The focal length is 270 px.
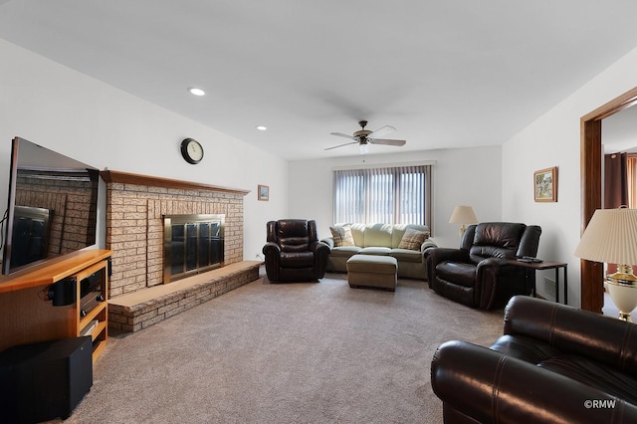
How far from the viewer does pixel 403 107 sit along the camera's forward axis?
333 centimetres

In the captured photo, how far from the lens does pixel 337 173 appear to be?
20.5ft

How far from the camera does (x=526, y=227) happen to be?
139 inches

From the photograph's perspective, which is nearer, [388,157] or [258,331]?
[258,331]

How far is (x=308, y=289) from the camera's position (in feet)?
13.0

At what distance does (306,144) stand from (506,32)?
3.59 metres

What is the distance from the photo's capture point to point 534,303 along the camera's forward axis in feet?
5.20

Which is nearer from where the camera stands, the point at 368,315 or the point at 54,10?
the point at 54,10

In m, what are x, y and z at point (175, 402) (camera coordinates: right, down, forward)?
(-0.86, 1.14, 1.60)

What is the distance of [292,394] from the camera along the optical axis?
1.67m

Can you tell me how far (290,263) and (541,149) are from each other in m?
3.89

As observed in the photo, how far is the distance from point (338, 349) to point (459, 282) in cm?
198

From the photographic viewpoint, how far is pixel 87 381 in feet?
5.48

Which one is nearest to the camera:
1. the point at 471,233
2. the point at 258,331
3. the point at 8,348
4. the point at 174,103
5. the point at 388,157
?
the point at 8,348

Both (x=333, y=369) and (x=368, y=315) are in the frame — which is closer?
(x=333, y=369)

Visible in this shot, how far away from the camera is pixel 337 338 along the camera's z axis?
94.3 inches

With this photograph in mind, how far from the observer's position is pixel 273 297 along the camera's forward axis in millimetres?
3551

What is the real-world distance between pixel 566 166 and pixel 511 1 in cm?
232

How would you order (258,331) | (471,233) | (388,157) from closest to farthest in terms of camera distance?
(258,331) → (471,233) → (388,157)

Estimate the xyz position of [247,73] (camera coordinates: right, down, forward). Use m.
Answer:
(-0.67, -1.30, 2.52)

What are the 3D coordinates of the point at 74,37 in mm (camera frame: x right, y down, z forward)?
(-1845, -1319, 2021)

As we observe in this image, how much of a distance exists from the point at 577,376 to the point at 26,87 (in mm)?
4058

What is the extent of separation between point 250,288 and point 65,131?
2.73 meters
